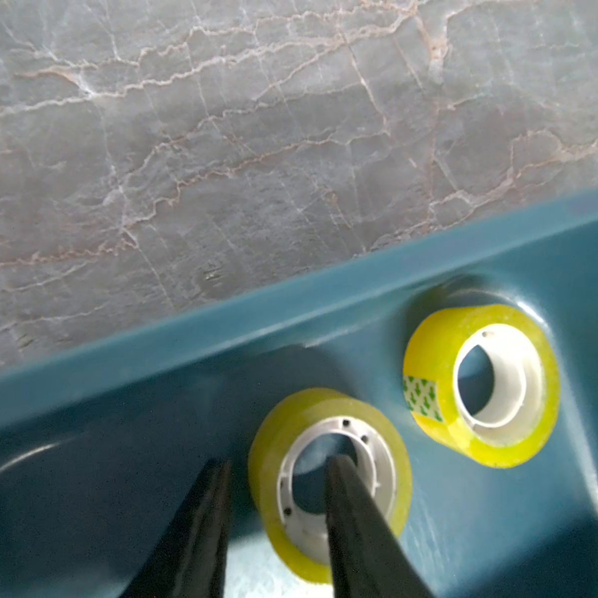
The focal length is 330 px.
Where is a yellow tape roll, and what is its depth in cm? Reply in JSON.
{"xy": [502, 434], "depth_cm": 11.2}
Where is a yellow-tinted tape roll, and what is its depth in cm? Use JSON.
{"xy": [315, 405], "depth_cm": 9.6}
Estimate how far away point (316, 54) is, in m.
0.13
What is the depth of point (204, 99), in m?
0.12
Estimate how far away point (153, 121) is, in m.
0.11
